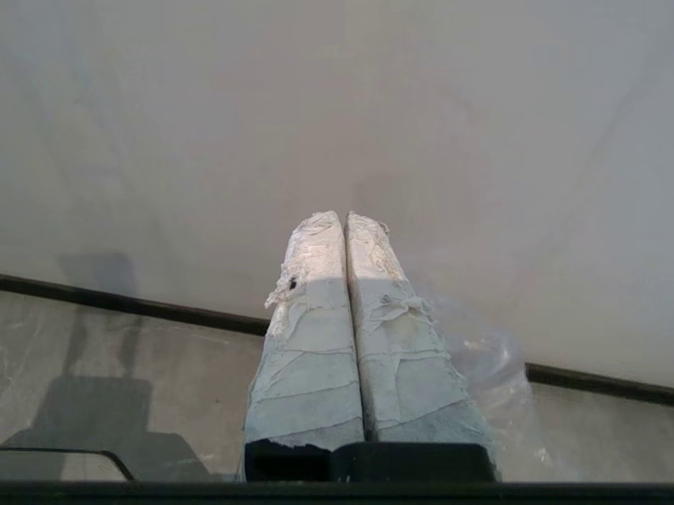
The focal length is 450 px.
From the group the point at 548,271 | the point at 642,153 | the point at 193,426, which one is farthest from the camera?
the point at 193,426

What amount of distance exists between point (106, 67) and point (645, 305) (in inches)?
30.69

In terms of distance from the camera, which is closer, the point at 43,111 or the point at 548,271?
the point at 43,111

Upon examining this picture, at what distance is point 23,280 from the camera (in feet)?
2.867

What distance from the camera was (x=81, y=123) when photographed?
546 millimetres

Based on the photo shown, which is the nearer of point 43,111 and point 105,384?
point 43,111

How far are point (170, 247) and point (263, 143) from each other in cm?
28.5

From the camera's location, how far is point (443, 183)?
21.82 inches

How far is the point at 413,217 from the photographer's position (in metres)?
0.602

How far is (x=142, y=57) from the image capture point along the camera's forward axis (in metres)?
0.471

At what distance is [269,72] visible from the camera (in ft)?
1.540

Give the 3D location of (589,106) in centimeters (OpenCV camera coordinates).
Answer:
(24.8, -14.3, 46.2)

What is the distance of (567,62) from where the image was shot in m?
0.431

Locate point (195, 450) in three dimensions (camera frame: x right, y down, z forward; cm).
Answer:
(-23.4, 32.8, 72.8)

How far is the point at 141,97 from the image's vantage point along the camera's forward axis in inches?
20.03

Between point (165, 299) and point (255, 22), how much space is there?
579 mm

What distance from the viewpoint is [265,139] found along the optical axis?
0.534 m

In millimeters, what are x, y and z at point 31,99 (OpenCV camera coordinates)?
(-378, -190, 527)

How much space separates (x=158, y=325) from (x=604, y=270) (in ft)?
2.501

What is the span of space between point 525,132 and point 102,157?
524 millimetres

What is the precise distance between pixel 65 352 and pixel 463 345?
72.3 centimetres

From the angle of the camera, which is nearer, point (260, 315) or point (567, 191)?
point (567, 191)

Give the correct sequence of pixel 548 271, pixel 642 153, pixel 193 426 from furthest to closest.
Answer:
pixel 193 426
pixel 548 271
pixel 642 153
